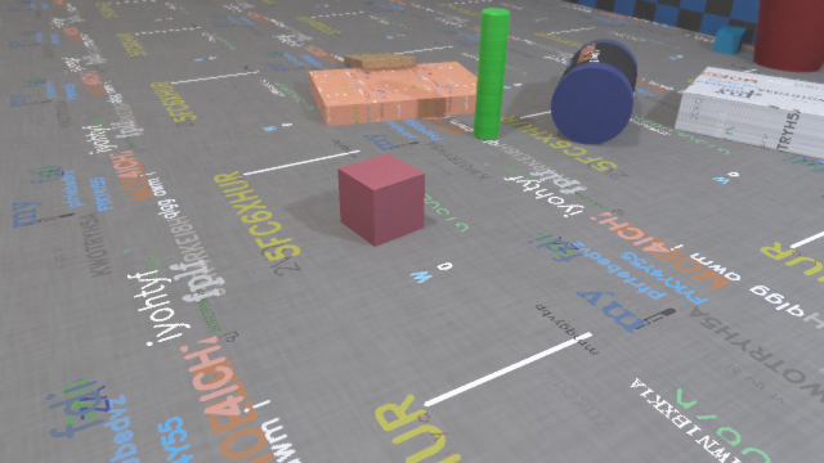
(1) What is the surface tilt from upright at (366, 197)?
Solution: 0°
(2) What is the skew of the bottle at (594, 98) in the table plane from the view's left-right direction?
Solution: 70°
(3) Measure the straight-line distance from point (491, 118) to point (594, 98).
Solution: 0.069 m
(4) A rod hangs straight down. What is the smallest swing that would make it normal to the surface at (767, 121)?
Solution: 90°
